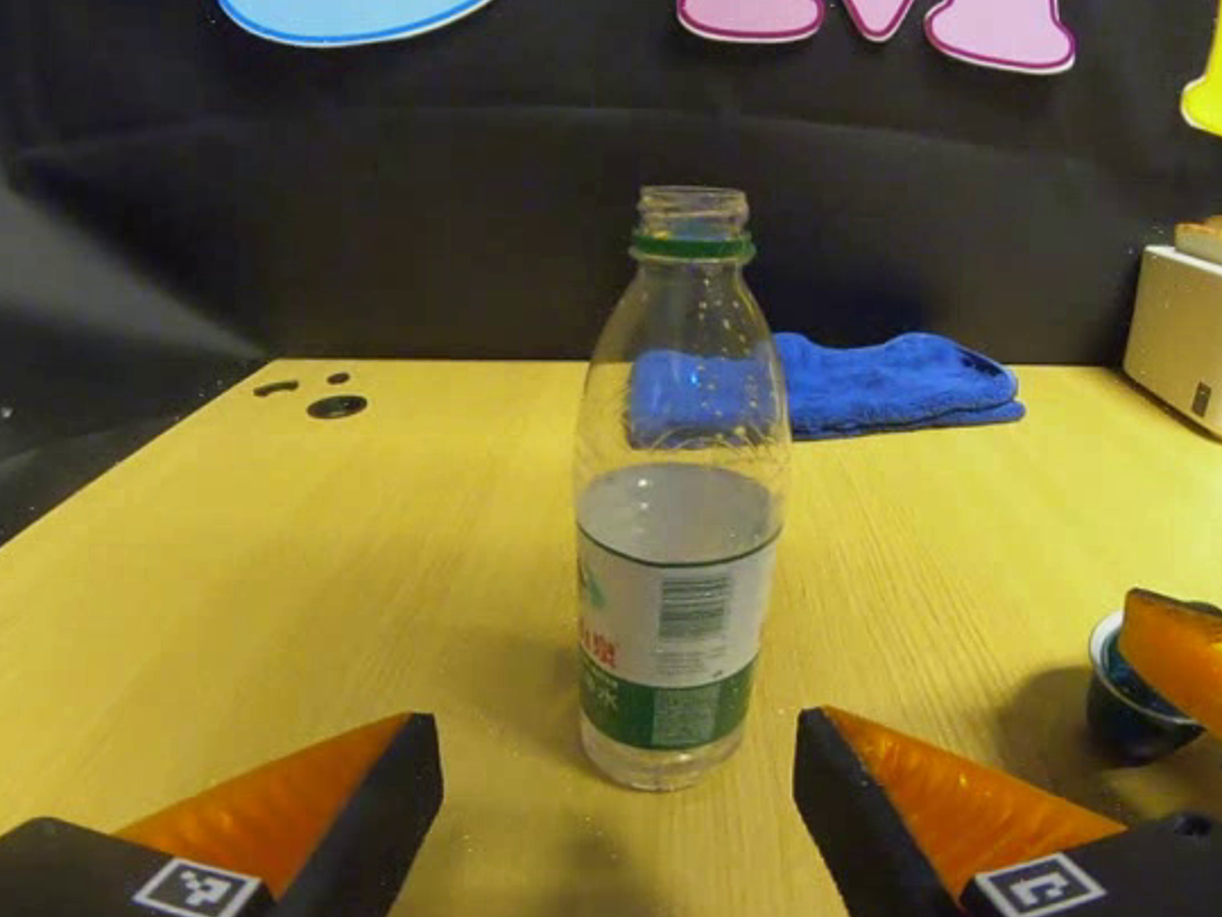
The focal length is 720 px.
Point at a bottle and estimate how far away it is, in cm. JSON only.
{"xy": [680, 422], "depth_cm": 17.7}
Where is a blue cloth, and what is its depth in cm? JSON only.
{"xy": [913, 383], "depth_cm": 55.6}
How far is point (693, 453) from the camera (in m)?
0.179
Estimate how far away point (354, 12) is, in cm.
48.6
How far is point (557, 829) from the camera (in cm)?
21.1
